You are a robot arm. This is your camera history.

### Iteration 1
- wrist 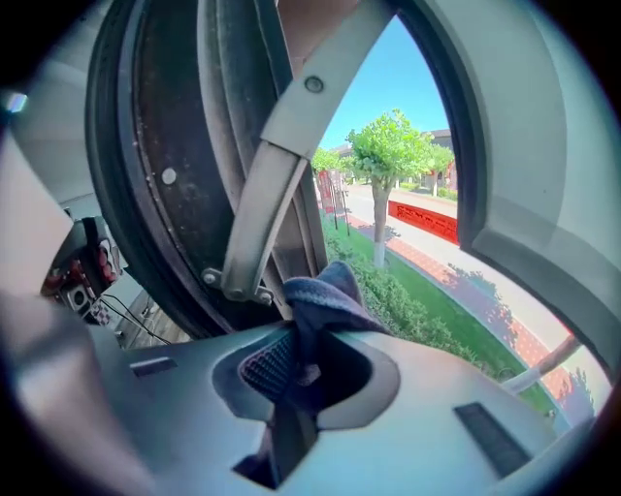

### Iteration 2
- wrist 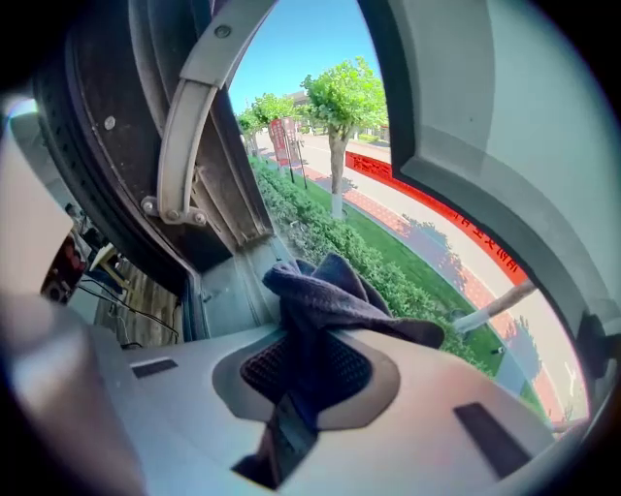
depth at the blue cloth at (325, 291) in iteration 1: 9 centimeters
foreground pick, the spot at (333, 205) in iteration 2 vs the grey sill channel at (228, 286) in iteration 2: the grey sill channel at (228, 286) in iteration 2
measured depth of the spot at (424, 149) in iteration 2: 14 centimeters
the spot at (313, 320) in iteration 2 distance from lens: 9 centimeters
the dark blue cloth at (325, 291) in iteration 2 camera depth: 9 centimeters
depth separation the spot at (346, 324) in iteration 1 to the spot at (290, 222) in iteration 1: 3 centimeters
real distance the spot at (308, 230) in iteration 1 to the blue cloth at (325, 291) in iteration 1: 5 centimeters
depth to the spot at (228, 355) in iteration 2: 5 centimeters
